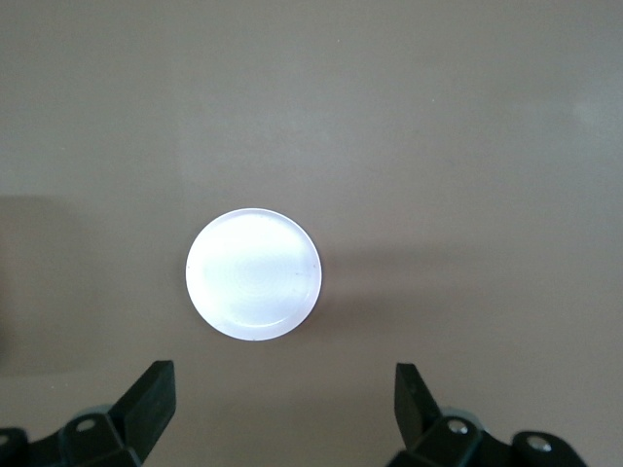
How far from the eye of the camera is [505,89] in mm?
510

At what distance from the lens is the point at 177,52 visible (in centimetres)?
49.7

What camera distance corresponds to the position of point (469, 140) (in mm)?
517

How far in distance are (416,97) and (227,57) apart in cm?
25.9

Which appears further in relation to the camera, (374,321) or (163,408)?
(374,321)

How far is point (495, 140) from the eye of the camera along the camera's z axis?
0.517 m

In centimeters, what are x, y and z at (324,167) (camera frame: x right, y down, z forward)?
(1.5, -9.3, 51.8)

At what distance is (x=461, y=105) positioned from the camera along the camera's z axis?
1.676 ft

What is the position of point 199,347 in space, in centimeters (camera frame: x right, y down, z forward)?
(-16.6, 16.3, 54.4)

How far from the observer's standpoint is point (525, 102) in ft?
1.680

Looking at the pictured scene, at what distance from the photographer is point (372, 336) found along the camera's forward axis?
1.793 feet

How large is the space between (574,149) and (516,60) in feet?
0.485

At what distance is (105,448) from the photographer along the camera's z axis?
0.316 feet

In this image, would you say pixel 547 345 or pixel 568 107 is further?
pixel 547 345

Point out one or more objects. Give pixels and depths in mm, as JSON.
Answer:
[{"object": "pink plate", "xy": [253, 274], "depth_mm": 530}]

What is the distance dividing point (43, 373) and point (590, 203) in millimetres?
826

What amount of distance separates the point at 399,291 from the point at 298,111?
0.288 meters

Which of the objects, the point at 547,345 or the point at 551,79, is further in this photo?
the point at 547,345
